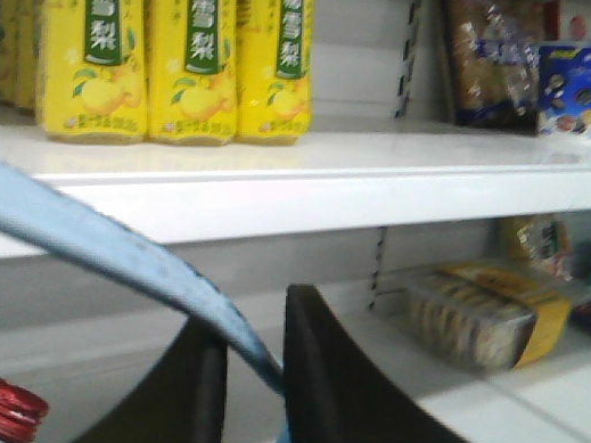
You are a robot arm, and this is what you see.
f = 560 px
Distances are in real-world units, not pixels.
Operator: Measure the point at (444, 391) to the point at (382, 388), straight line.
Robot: Approximately 635 mm.
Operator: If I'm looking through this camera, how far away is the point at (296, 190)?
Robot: 292 mm from the camera.
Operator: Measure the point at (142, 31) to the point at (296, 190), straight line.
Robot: Approximately 145 mm.
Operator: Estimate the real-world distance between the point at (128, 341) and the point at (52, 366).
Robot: Approximately 91 mm.
